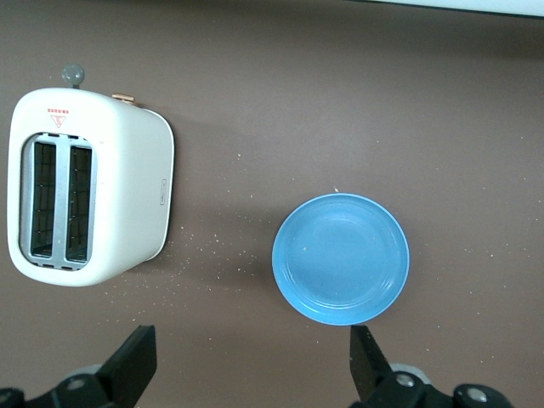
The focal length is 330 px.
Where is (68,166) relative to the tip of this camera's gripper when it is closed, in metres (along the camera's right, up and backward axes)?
(-0.216, 0.108, -0.194)

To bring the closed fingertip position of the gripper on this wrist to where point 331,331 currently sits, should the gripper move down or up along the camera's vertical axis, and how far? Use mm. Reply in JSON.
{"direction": "down", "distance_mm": 134}

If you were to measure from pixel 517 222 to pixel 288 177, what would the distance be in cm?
34.4

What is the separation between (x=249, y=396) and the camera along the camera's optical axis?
545 millimetres

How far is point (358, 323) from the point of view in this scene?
496mm

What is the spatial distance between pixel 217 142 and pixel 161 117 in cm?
8.8

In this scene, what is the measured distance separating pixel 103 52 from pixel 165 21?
10.7 cm

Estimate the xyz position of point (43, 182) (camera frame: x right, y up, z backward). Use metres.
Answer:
(-0.264, 0.029, -0.372)

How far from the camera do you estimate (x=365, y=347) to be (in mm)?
126

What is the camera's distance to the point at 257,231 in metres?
0.512

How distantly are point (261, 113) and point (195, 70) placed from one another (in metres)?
0.117

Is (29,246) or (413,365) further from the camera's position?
(413,365)

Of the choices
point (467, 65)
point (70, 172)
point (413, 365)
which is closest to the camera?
point (70, 172)

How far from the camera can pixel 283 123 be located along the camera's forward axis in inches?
19.33

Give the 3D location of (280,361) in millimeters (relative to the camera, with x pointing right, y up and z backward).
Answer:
(10, -250, -533)

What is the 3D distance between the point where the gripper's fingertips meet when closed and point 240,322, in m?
0.390

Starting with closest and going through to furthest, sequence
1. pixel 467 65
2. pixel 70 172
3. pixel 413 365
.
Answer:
pixel 70 172 < pixel 467 65 < pixel 413 365

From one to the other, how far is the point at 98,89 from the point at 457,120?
54.1 centimetres

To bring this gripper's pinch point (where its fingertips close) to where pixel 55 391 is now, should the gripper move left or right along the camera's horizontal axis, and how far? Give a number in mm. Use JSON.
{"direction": "left", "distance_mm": 57}

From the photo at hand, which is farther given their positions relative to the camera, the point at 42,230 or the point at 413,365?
the point at 413,365

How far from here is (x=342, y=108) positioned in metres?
0.482

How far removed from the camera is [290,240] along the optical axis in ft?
1.632

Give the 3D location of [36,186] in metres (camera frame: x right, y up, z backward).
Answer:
(-0.269, 0.024, -0.367)

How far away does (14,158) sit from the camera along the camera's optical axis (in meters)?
0.359

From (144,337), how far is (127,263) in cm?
29.7

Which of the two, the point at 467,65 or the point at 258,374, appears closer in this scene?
the point at 467,65

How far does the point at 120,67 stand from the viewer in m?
0.499
